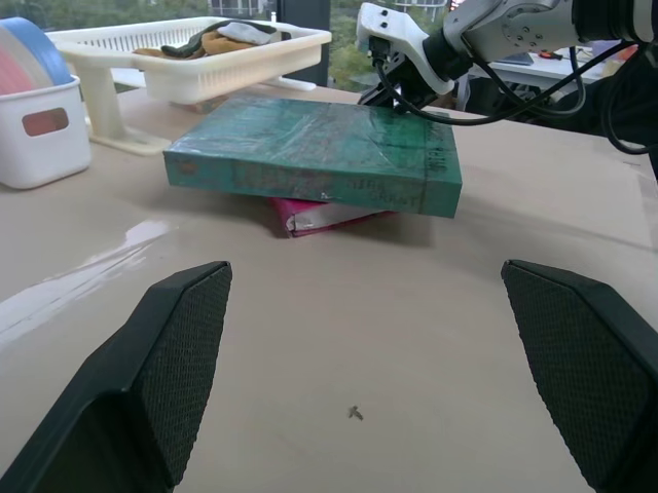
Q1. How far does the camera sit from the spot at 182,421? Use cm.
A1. ~7.1 cm

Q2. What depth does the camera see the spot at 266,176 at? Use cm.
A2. ~31.0 cm

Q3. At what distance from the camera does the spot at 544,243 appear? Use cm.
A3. ~33.5 cm

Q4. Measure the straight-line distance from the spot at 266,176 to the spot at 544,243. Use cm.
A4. ~23.6 cm

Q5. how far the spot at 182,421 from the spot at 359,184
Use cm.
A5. ~24.9 cm

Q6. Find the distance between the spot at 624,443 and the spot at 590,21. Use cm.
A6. ~32.9 cm

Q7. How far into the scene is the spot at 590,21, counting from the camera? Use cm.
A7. ~28.5 cm

